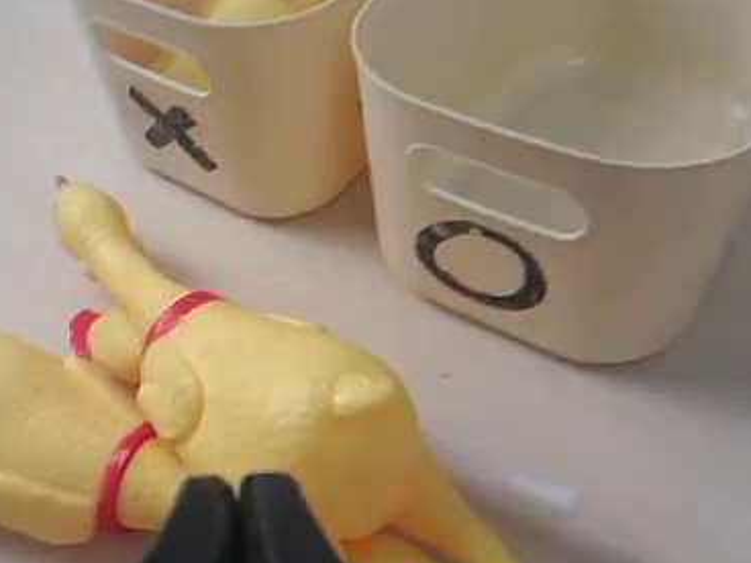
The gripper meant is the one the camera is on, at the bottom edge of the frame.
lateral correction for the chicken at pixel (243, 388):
Right 6 millimeters.
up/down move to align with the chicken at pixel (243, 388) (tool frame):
Down 99 millimeters.
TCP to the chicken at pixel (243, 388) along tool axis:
240 millimeters.
